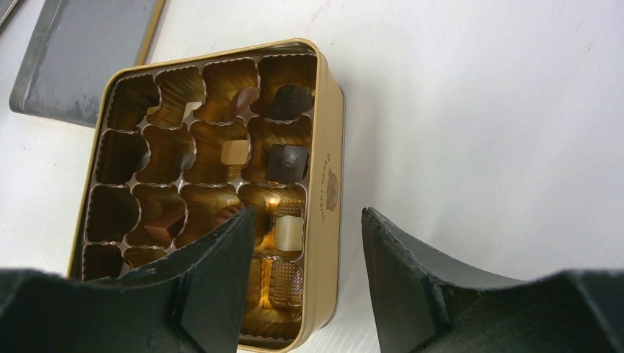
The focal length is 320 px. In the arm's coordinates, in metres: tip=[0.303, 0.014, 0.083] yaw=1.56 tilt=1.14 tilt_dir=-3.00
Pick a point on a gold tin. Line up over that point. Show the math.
Gold tin: pixel (330, 147)
Where the gripper would land: (333, 222)
Offset right in the image ≈ -0.001 m
Offset up in the image ≈ 0.047 m
Image right, in the arm's axes = (cos(yaw), sin(yaw)) = (cos(1.56), sin(1.56)) = (0.011, 1.000)
Image up, in the arm's axes = (-sin(yaw), cos(yaw)) = (-1.000, 0.011)
Move = offset right · image right + offset up · image up = -0.001 · (0.011, 1.000) + 0.047 · (-1.000, 0.011) = (-0.047, 0.000) m
Target = tip + move = (0.303, 0.014) + (-0.047, 0.000) = (0.256, 0.014) m
Distance to move = √((-0.047)² + 0.000²) = 0.047 m
Already lined up (within 0.02 m)? 0.047 ≥ 0.02, so no
